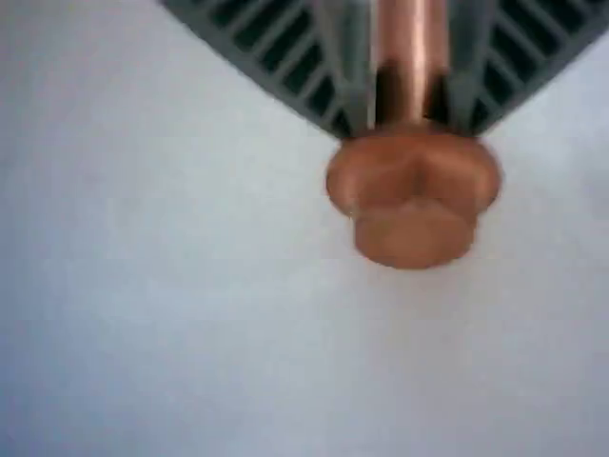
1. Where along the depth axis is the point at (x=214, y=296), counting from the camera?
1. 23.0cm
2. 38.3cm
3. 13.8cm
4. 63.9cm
3. 13.8cm
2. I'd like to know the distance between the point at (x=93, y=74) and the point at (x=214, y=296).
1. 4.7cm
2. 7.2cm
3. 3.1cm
2. 7.2cm
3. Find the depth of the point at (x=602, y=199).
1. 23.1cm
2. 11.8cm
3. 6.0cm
2. 11.8cm
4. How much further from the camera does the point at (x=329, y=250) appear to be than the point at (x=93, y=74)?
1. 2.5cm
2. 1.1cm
1. 2.5cm
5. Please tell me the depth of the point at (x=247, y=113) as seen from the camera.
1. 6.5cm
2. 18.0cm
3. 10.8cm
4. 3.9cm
3. 10.8cm
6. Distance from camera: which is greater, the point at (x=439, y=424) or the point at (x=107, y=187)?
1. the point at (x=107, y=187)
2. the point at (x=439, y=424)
2. the point at (x=439, y=424)
